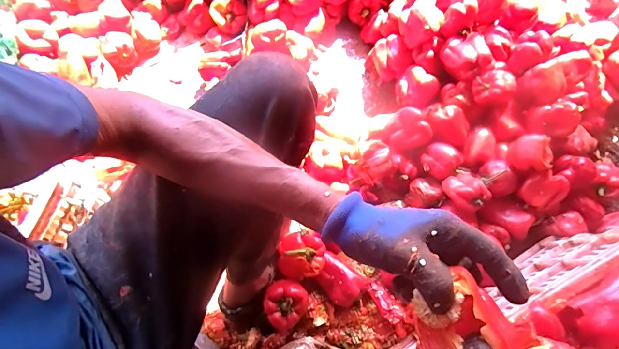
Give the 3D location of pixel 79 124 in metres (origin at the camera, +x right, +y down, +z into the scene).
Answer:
(-0.181, -0.039, 0.276)

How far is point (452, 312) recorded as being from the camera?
0.295 meters

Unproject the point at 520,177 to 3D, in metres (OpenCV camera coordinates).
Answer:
(0.440, 0.007, 0.744)

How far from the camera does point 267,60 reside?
0.414 meters

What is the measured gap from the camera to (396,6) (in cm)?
91.8

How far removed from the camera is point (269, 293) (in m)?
0.674

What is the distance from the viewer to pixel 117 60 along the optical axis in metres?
1.007

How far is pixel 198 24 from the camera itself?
1.055 m

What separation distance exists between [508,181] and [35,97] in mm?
780

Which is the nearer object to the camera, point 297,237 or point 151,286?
point 151,286

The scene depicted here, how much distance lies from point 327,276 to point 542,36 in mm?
674

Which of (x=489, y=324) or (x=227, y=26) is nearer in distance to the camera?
(x=489, y=324)

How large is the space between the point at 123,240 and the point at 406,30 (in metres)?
0.757

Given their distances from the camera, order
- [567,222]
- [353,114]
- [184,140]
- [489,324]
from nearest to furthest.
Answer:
[489,324] → [184,140] → [567,222] → [353,114]

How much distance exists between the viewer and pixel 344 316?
28.51 inches

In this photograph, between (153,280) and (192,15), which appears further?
(192,15)

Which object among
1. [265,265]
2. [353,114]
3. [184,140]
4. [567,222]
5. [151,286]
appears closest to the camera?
[184,140]

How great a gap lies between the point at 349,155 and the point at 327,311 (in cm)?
34.0

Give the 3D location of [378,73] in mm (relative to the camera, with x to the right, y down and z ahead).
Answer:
(182, -266, 930)

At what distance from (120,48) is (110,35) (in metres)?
0.090

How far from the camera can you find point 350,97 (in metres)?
1.122

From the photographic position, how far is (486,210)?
0.761 m

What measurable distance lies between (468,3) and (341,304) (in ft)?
2.332
